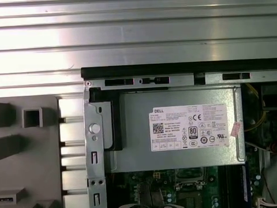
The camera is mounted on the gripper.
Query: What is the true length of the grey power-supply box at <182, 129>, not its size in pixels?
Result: roughly 0.111 meters
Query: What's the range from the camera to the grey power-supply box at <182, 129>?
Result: roughly 0.225 meters
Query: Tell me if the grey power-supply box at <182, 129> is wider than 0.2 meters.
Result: nope
